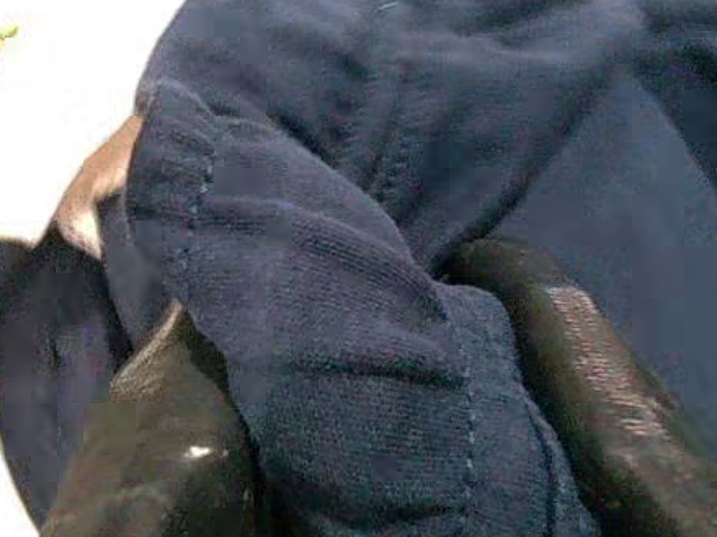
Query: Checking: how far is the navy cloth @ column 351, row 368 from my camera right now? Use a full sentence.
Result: The navy cloth @ column 351, row 368 has a depth from the camera of 0.059 m.
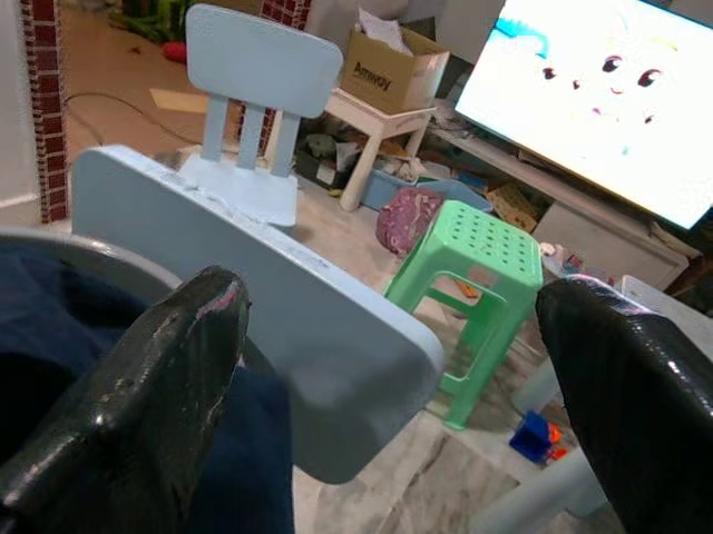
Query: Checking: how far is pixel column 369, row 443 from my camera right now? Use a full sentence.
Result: Pixel column 369, row 443 has a depth from the camera of 0.352 m.
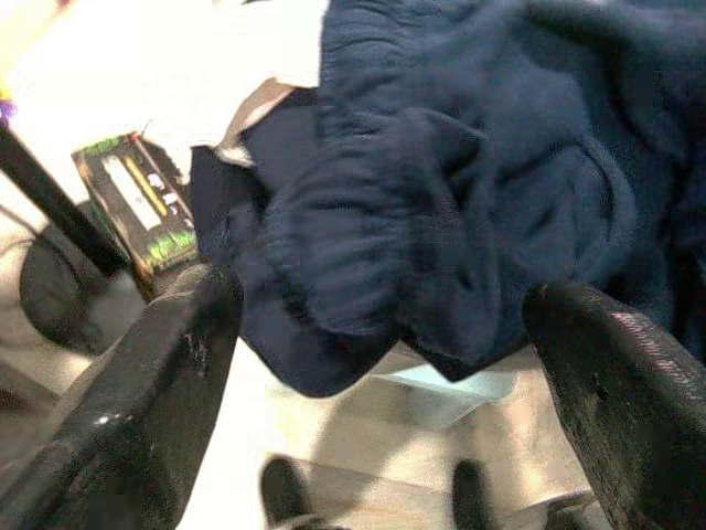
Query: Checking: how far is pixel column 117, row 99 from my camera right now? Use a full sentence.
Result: Pixel column 117, row 99 has a depth from the camera of 0.799 m.
